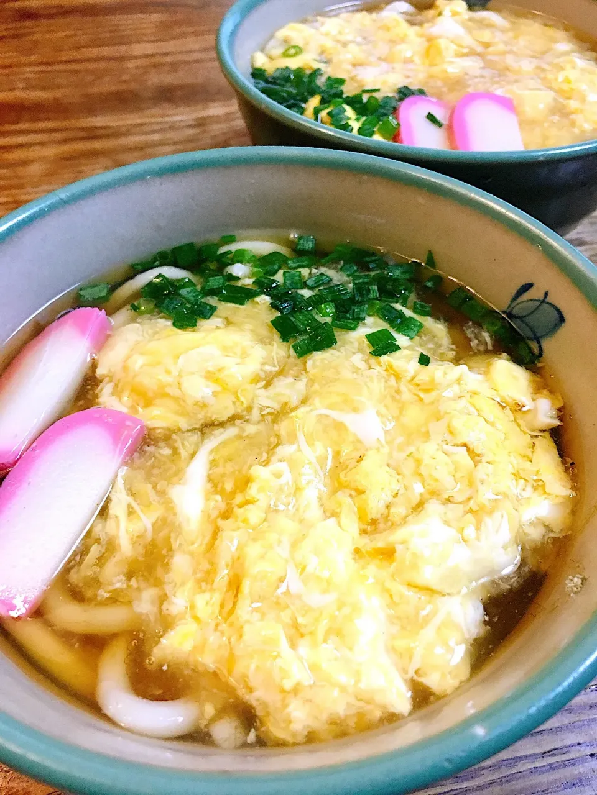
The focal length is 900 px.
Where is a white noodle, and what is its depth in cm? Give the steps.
Location: (138, 706)
Edges: (98, 666), (186, 734)
Span in pixels = sqrt((186 - 98)^2 + (734 - 666)^2) = 111 px
True span: about 2.4 cm
Distance = focal length * true span / span in pixels = 900 * 2.4 / 111 = 19.5 cm
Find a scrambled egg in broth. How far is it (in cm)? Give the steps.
Location: (319, 513)
Edges: (96, 519), (570, 508)
Span in pixels = sqrt((570 - 96)^2 + (519 - 508)^2) = 474 px
True span: about 11.3 cm
Distance = focal length * true span / span in pixels = 900 * 11.3 / 474 = 21.5 cm
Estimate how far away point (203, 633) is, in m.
0.199
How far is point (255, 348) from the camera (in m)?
0.247
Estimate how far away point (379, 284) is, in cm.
26.5
